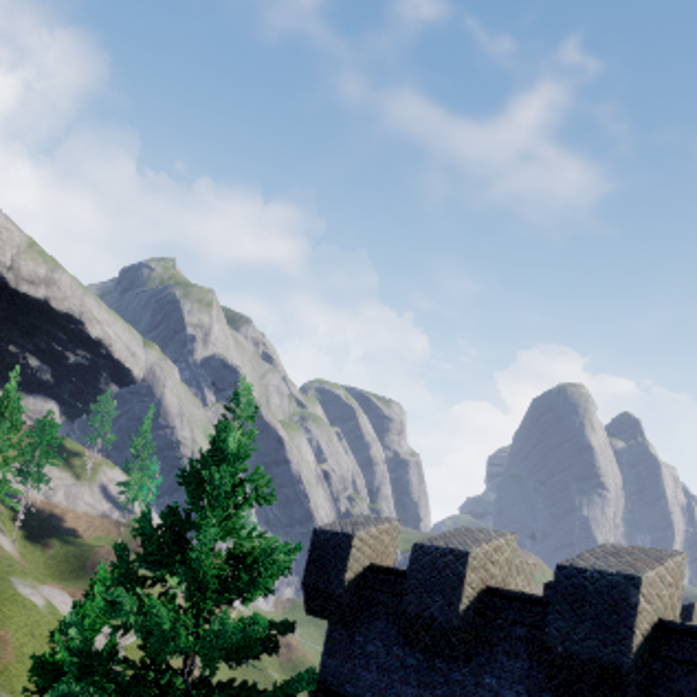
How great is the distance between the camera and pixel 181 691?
1183 centimetres

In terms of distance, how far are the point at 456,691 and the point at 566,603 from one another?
283cm

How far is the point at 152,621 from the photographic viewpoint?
11.1 metres

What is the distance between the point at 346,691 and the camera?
1259cm

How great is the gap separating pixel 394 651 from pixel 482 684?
2.11m

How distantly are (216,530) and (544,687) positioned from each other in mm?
6518

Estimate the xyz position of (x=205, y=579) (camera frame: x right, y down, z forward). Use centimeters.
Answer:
(-249, 411, 1192)

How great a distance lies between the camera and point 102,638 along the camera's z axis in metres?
54.1

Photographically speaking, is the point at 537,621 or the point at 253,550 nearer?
the point at 537,621

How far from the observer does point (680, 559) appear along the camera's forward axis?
9.35 m

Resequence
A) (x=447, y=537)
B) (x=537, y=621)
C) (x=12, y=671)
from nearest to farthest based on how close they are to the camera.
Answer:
(x=537, y=621), (x=447, y=537), (x=12, y=671)

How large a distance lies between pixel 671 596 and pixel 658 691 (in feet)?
4.36

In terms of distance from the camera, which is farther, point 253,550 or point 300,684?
point 253,550

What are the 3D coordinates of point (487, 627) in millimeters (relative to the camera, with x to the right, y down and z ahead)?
(2282, 4596, 10784)

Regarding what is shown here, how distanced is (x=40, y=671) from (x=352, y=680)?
830cm

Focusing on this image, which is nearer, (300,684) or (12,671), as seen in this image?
(300,684)

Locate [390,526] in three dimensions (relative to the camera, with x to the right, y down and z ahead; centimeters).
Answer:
(88, 371, 1392)

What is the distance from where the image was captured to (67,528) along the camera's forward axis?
78.5 meters

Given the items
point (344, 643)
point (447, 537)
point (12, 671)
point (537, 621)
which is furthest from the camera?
point (12, 671)

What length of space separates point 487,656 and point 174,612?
219 inches

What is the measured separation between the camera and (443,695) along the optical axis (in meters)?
10.9

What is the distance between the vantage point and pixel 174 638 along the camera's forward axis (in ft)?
37.7

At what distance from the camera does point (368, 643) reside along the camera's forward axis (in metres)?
12.7
